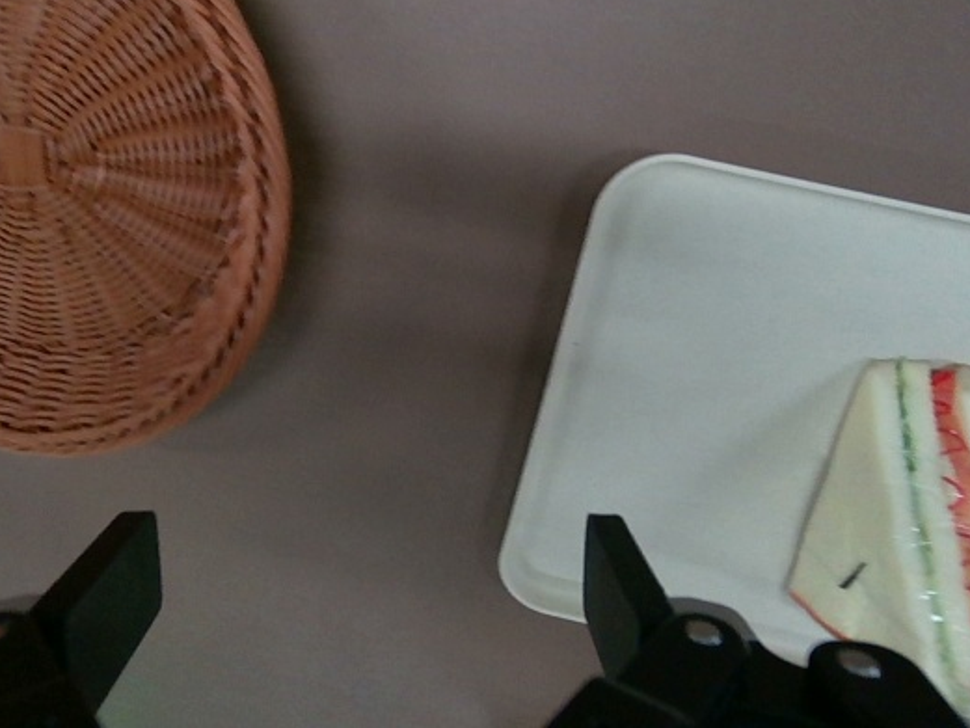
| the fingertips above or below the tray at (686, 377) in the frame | below |
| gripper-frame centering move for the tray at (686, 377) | right 14.1 cm / down 2.4 cm |
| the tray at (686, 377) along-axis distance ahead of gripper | 19.6 cm |
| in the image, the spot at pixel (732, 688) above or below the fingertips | below |
